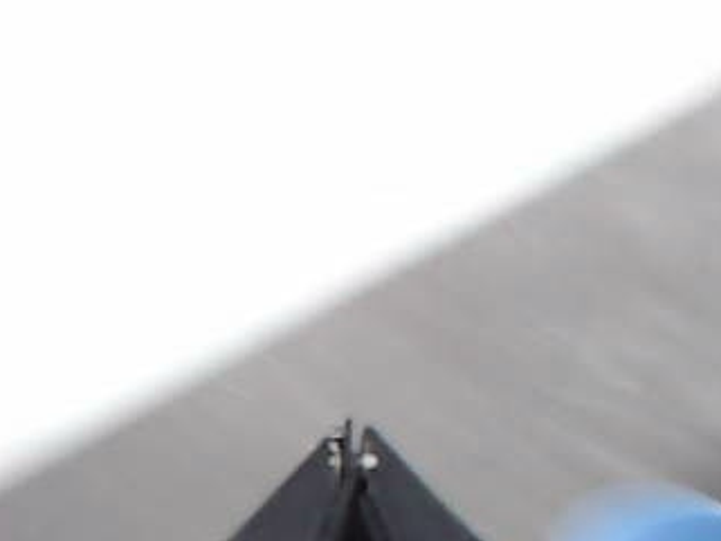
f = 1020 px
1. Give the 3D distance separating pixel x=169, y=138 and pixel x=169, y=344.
16.8 centimetres
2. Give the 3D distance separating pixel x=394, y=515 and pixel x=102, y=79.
66.3 centimetres
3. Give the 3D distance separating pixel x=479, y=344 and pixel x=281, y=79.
25.8 centimetres
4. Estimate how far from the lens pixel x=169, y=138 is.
76.3 centimetres
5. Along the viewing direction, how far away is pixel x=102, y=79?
72.0 centimetres
